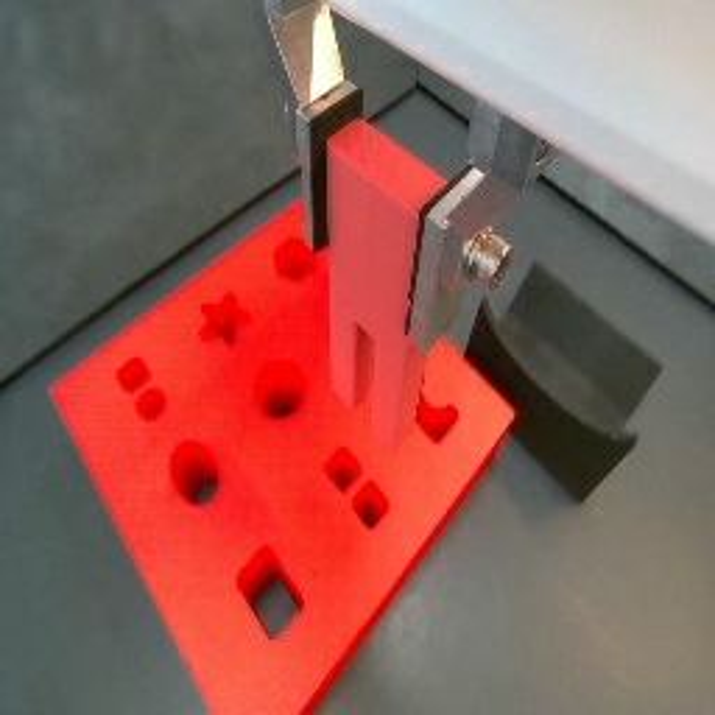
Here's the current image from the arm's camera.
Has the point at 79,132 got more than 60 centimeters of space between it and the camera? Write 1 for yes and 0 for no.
0
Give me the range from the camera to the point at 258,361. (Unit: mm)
313
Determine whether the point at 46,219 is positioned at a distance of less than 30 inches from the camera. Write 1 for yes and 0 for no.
1
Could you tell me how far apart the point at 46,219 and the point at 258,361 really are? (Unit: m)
0.207
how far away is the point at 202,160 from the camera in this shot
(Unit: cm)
42.1
